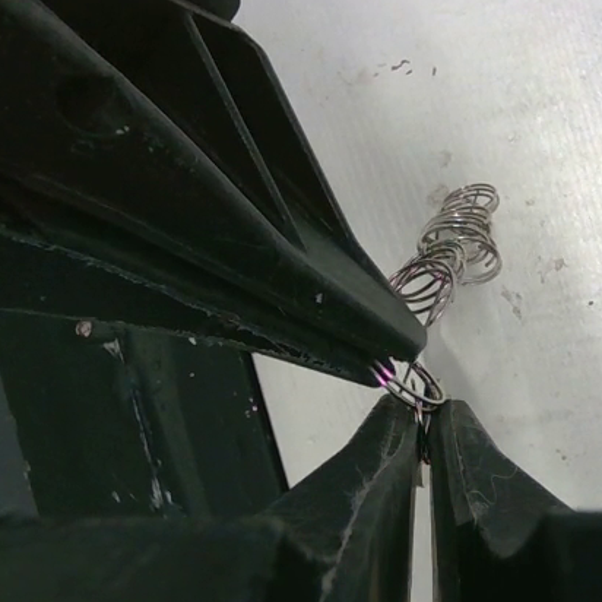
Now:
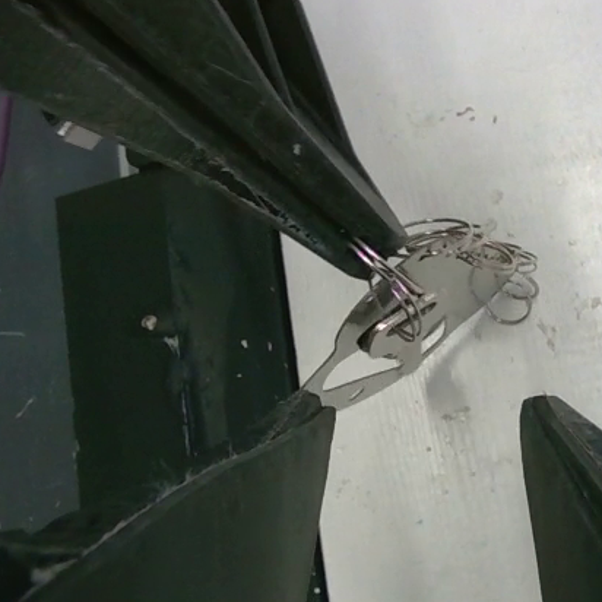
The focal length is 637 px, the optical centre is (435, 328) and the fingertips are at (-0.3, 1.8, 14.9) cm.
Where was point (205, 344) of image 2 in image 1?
[149, 345]
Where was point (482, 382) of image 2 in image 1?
[452, 354]
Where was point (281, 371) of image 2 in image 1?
[236, 367]
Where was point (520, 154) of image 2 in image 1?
[465, 108]
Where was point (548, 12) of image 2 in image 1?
out of view
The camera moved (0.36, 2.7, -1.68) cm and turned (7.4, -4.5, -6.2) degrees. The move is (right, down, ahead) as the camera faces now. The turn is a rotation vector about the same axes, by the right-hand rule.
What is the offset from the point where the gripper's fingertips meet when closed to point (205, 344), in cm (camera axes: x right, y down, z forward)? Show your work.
In image 1: (149, 345)
Lens distortion: small
Corrected for the turn = (149, 345) rotated by (-7.4, 4.5, 6.2) degrees = (200, 398)
Parallax in y = 398 - 344 = 54 px
Pixels from centre = 398 - 328 = 70 px
Depth = (focal length × move down - pixels from centre × move ahead) / parallax = (637 × 2.7 - 70 × (-1.68)) / 54 = (1719.9 - (-117.6)) / 54 = 1837.5 / 54 = 34.0 cm
Right of the camera = (x - centre x) × depth / focal length = (205 - 435) × 34.0 / 637 = -12.3 cm
Down from the camera = (y - centre y) × depth / focal length = (344 - 328) × 34.0 / 637 = 0.9 cm
Offset = (right, down, depth) - fingertips = (-12.3, 0.9, 34.0) - (-0.3, 1.8, 14.9) = (-12.0, -0.9, 19.1) cm
Is that point where the fingertips would close? no
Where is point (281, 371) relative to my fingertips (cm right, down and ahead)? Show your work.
In image 1: (236, 367)
Lens distortion: small
Corrected for the turn = (236, 367) rotated by (-7.4, 4.5, 6.2) degrees = (280, 430)
Parallax in y = 430 - 371 = 59 px
Pixels from centre = 430 - 328 = 102 px
Depth = (focal length × move down - pixels from centre × move ahead) / parallax = (637 × 2.7 - 102 × (-1.68)) / 59 = (1719.9 - (-171.36)) / 59 = 1891.26 / 59 = 32.1 cm
Right of the camera = (x - centre x) × depth / focal length = (281 - 435) × 32.1 / 637 = -7.8 cm
Down from the camera = (y - centre y) × depth / focal length = (371 - 328) × 32.1 / 637 = 2.2 cm
Offset = (right, down, depth) - fingertips = (-7.8, 2.2, 32.1) - (-0.3, 1.8, 14.9) = (-7.5, 0.4, 17.2) cm
Is that point where the fingertips would close? no
